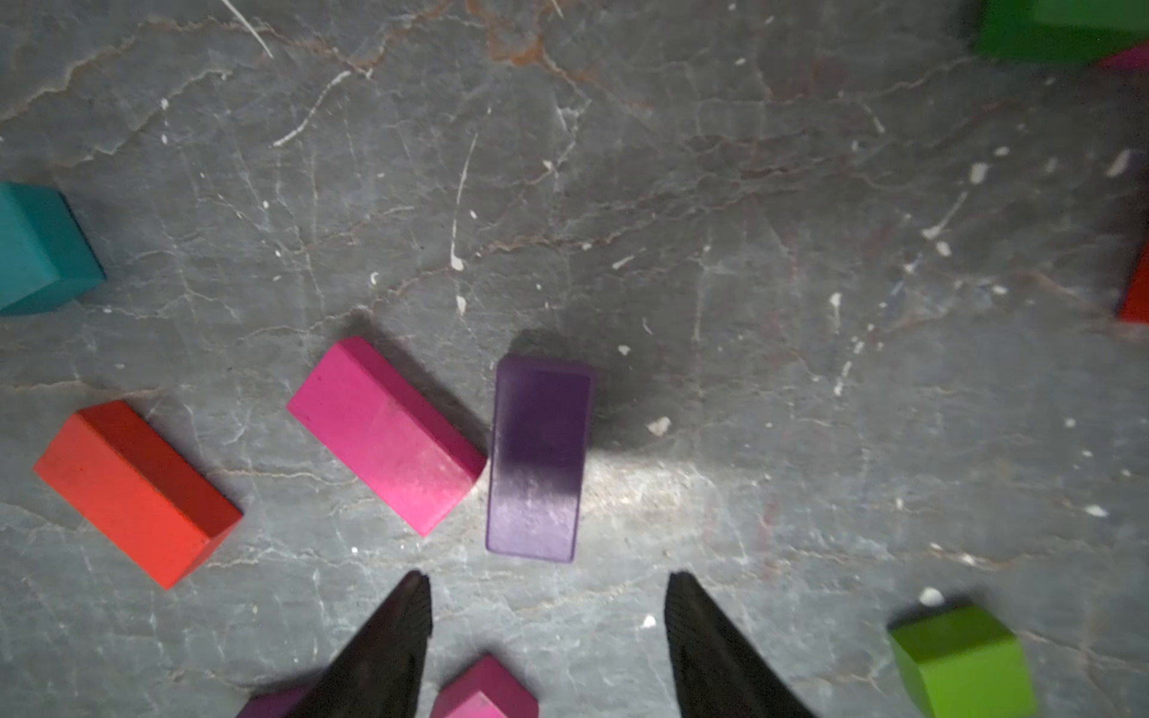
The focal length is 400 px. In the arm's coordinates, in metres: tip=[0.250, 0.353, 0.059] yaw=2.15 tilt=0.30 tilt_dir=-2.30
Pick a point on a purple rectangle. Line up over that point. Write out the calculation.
Purple rectangle: at (540, 456)
Going straight down, the gripper lands at: (568, 507)
Error right in the picture ≈ -0.008 m
Error up in the picture ≈ 0.016 m
Picture right, in the arm's axes = (cos(yaw), sin(yaw)) = (cos(2.15), sin(2.15)) = (-0.547, 0.837)
Picture up, in the arm's axes = (-sin(yaw), cos(yaw)) = (-0.837, -0.547)
Move = error right × picture right + error up × picture up = -0.008 × (-0.547, 0.837) + 0.016 × (-0.837, -0.547) = (-0.009, -0.015) m
Goal = tip + move = (0.250, 0.353) + (-0.009, -0.015) = (0.241, 0.338) m
Distance to move = √((-0.009)² + (-0.015)²) = 0.017 m
Lined up to begin with (within 0.02 m)? 0.017 < 0.02, so yes
